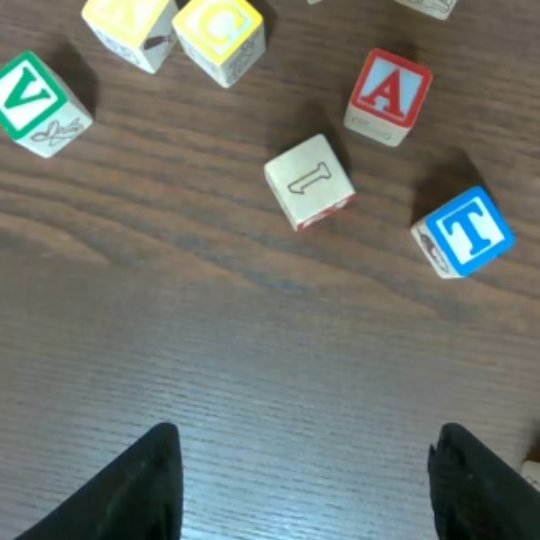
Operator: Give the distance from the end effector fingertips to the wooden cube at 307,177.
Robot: 0.153 m
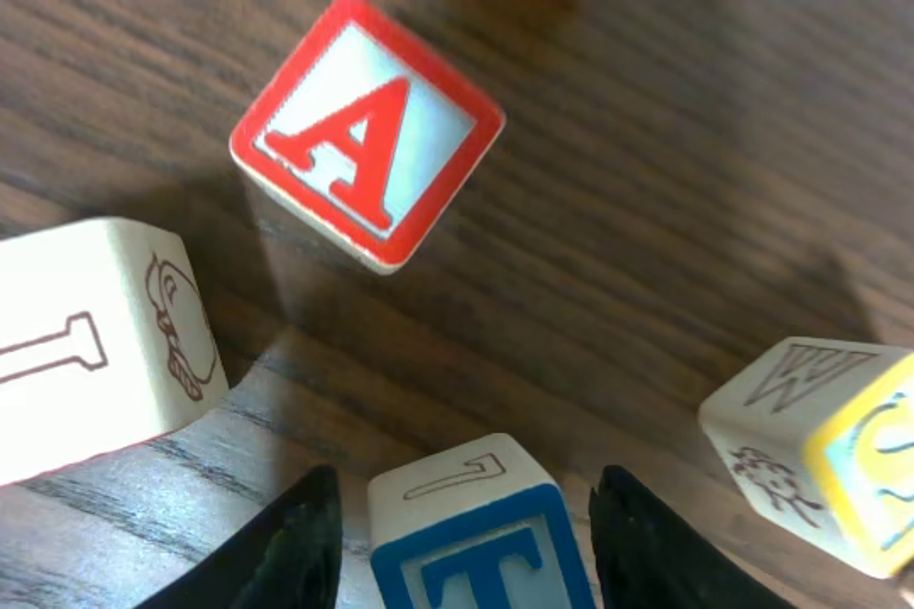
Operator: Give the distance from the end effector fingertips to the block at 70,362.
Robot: 0.062 m
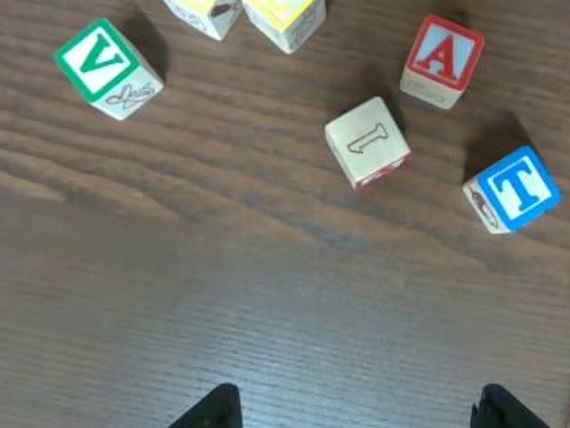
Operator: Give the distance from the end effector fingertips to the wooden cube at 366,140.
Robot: 0.153 m
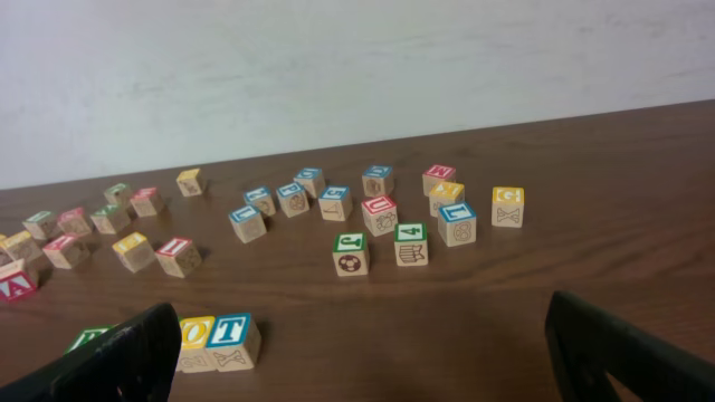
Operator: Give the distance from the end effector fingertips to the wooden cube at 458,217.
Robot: 0.279 m
